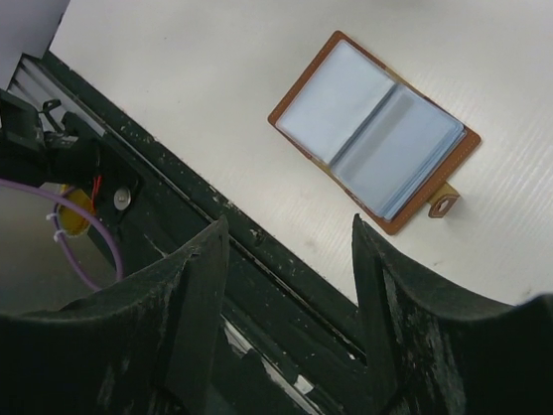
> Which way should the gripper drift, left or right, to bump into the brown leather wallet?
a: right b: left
a
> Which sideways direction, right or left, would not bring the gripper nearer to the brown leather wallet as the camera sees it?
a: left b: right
a
